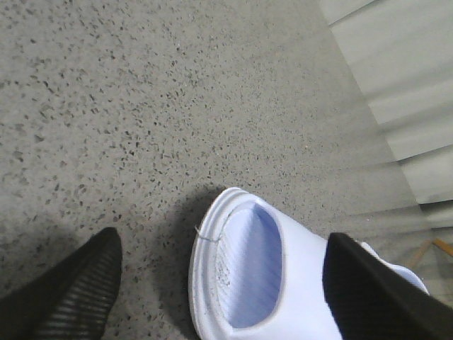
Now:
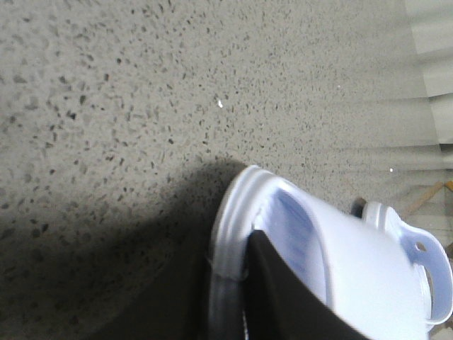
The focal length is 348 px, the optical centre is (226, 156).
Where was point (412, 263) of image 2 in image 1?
hidden
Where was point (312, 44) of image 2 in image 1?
[280, 115]
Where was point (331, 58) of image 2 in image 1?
[297, 125]
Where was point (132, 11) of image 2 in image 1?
[161, 96]
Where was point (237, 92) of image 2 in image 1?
[228, 146]
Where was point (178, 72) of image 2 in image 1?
[188, 131]
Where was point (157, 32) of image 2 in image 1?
[175, 107]
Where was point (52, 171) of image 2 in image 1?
[122, 183]
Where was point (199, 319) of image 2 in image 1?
on the gripper
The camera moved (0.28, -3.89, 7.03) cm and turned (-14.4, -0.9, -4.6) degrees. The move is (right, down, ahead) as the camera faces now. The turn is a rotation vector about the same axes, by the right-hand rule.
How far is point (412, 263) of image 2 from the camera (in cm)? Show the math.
Same point in image 1: hidden, so can't triangulate
Estimated depth: about 34.4 cm
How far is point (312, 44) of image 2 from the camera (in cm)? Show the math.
Same point in image 1: (280, 115)
Lens distortion: small
Without the rotation = (280, 115) rotated by (14.4, 0.9, 4.6) degrees = (296, 27)
Parallax in y = 27 - 44 = -17 px
Pixels from centre = 27 - 156 = -129 px
Depth = (focal length * move down - pixels from centre * move ahead) / parallax = (348 * (-3.89) - (-129) * 7.03) / (-17) = (-1353.72 - (-906.87)) / (-17) = -446.85 / (-17) = 26.3 cm
